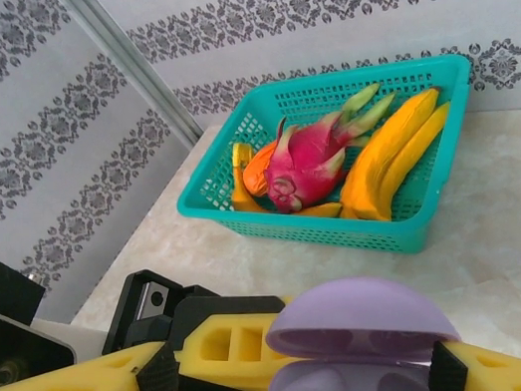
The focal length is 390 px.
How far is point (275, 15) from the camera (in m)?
0.556
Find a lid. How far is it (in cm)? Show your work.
Pixel: (363, 319)
Edge pixels: (278, 316), (449, 322)
Span in pixels = √((449 - 278)² + (322 - 316)²) = 171 px
True span ≈ 4.2 cm
Distance from the camera = focal length · true span / span in pixels = 390 · 4.2 / 171 = 9.6 cm
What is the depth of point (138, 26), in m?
0.686
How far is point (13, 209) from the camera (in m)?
0.623
